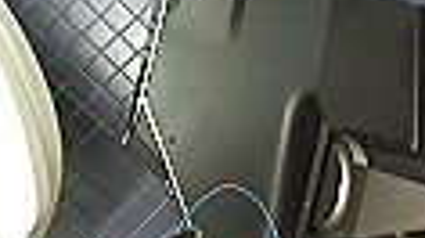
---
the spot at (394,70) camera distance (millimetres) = 499
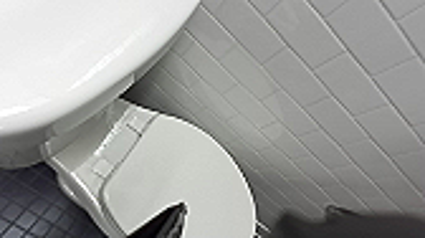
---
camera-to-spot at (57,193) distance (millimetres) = 800
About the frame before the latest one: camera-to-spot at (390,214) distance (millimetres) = 296
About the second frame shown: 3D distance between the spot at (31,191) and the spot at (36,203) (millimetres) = 47
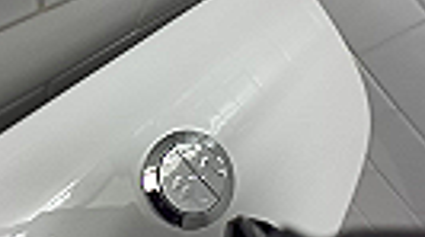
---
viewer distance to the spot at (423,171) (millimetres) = 377
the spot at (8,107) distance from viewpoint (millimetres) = 182
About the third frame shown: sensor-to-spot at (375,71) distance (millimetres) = 351
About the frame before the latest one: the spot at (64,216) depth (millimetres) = 802
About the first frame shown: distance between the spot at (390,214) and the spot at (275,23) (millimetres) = 277
